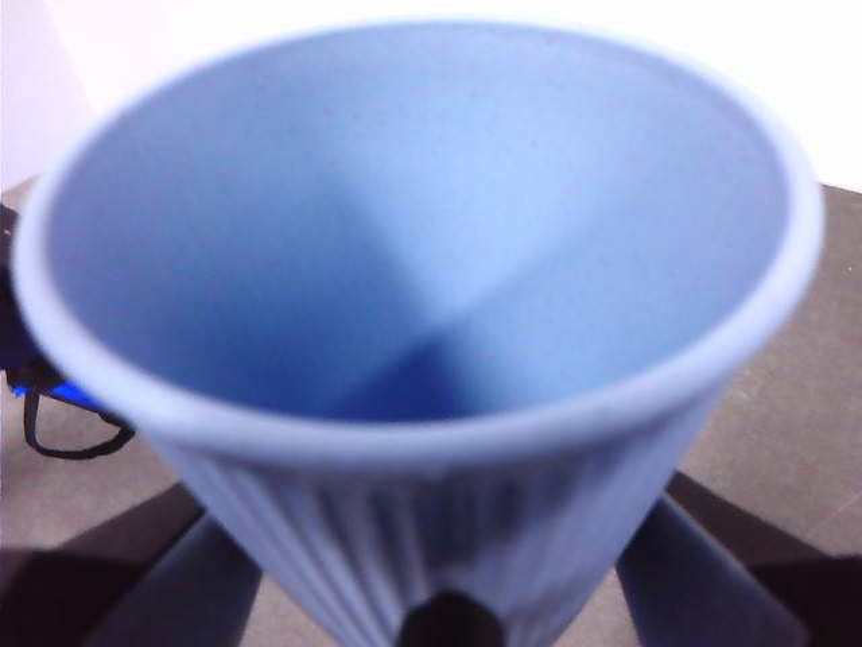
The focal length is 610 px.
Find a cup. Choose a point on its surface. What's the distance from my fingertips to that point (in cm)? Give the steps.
Where the fingertips would meet: pixel (441, 438), depth ≈ 13.4 cm
Cup: pixel (423, 286), depth ≈ 12.6 cm
Ahead = object depth - fingertip depth = 12.6 - 13.4 = -0.8 cm
Right of the fingertips ≈ -0.4 cm
Down from the fingertips ≈ -3.3 cm
Distance = √(ahead² + right² + down²) = √((-0.8)² + (-0.4)² + (-3.3)²) = 3.4 cm
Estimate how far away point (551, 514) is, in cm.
6.0
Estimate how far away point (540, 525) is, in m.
0.062
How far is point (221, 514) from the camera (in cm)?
6.9
